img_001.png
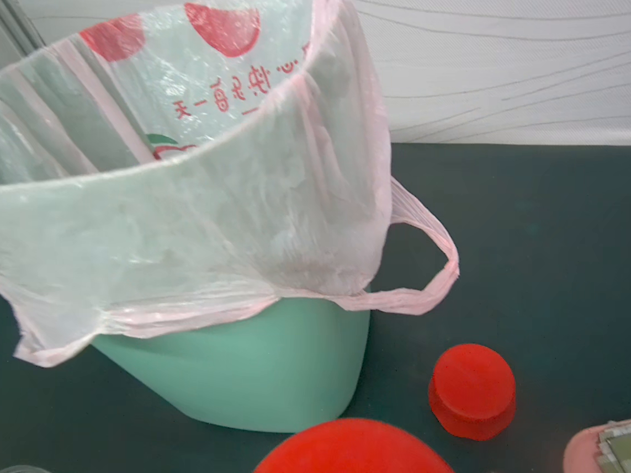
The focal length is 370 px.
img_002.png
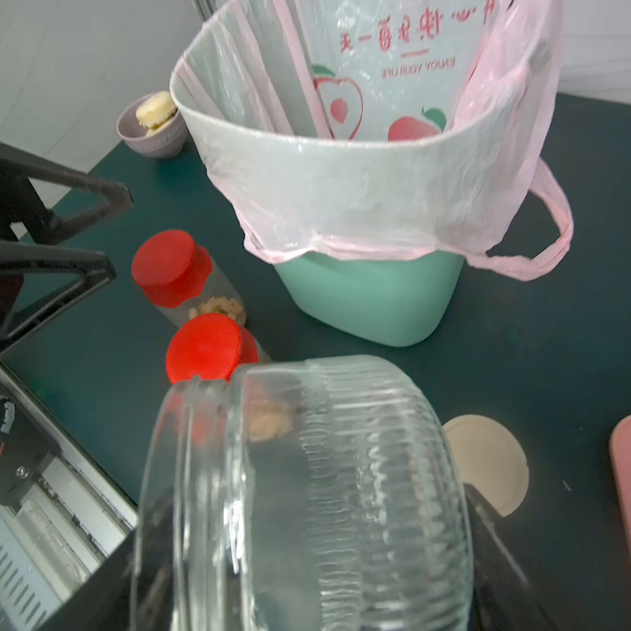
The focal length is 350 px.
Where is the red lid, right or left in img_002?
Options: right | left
left
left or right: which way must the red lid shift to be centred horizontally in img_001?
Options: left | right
left
